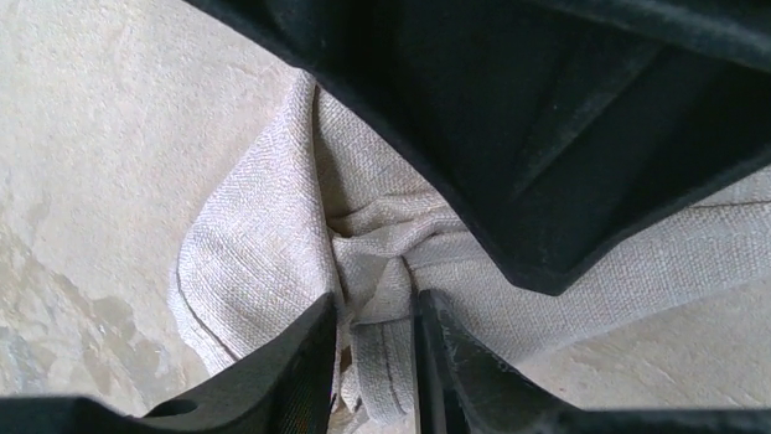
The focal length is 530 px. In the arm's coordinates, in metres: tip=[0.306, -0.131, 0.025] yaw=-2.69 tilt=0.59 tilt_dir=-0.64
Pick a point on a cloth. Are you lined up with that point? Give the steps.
Cloth: pixel (322, 221)
Going straight down, the gripper lands at: (382, 301)
Gap right in the image ≈ -0.015 m
Gap up in the image ≈ 0.023 m
Image right, in the arm's axes = (cos(yaw), sin(yaw)) = (cos(-2.69), sin(-2.69)) = (-0.900, -0.436)
Image up, in the arm's axes = (-sin(yaw), cos(yaw)) = (0.436, -0.900)
Move = gap right × image right + gap up × image up = -0.015 × (-0.900, -0.436) + 0.023 × (0.436, -0.900) = (0.024, -0.014) m
New position = tip + move = (0.306, -0.131) + (0.024, -0.014) = (0.330, -0.145) m
Length of the move = √(0.024² + (-0.014)²) = 0.028 m
Lined up (within 0.02 m)? 0.028 ≥ 0.02, so no
